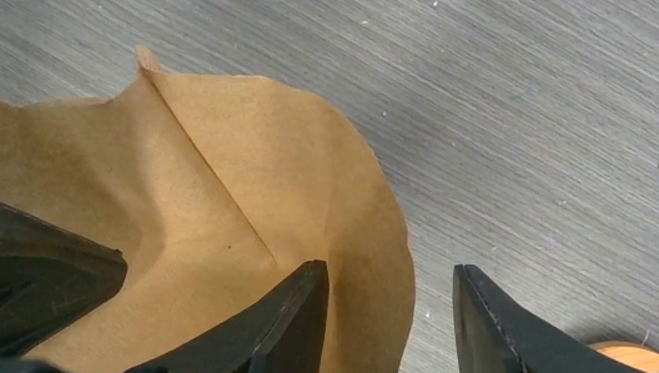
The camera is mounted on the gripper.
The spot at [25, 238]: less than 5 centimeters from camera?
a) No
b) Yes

a

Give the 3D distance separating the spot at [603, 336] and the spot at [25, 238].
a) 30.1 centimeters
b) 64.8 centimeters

a

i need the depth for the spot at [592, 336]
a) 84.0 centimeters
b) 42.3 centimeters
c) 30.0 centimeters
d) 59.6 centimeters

c

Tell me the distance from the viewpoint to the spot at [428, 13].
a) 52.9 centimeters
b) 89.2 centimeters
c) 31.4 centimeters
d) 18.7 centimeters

c

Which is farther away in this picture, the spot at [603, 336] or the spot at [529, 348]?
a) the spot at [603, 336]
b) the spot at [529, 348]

a

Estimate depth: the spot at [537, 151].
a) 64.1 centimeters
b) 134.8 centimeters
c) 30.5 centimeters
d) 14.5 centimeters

c

